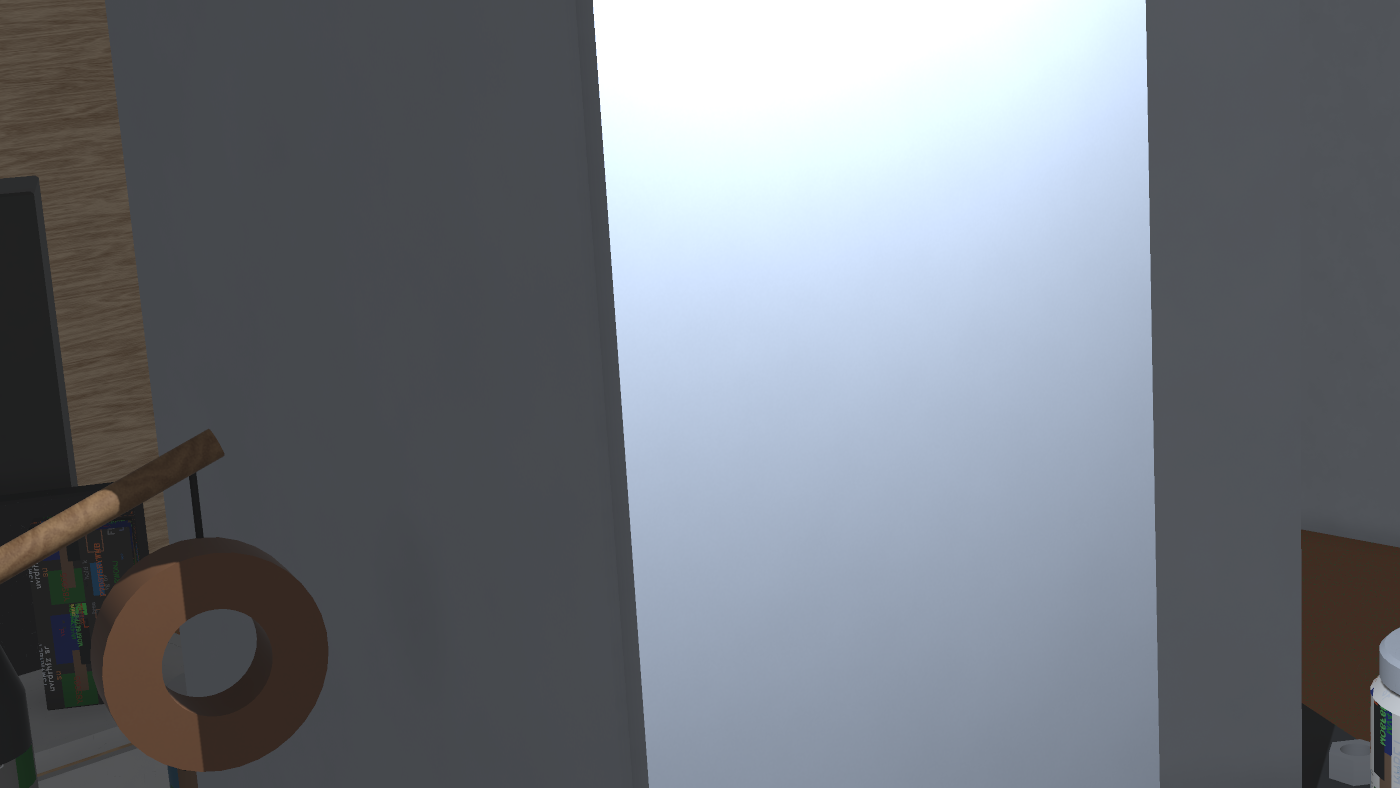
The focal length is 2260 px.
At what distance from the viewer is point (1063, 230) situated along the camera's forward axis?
0.640 metres

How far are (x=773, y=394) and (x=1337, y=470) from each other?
11.846 ft

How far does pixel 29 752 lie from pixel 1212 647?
539 millimetres

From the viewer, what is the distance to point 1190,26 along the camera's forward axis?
1.001 metres

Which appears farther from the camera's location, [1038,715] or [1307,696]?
[1307,696]

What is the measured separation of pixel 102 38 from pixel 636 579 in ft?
11.300

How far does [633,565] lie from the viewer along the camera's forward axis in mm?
577

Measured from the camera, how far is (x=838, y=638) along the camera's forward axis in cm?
61.8

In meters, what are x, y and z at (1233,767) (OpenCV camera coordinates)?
(0.255, 0.179, 1.083)

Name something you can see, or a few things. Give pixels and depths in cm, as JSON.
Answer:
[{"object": "nut", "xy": [1350, 762], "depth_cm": 112.3}]

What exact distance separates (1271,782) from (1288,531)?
0.125 m

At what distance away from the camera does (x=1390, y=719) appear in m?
0.906

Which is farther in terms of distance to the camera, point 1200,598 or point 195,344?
point 1200,598

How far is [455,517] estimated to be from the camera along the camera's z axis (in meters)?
0.654

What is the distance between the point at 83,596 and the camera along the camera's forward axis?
1931 mm

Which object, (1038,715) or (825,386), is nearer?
(825,386)

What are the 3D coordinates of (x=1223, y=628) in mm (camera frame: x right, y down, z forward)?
(247, 110, 1066)

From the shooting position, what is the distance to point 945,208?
61.5cm
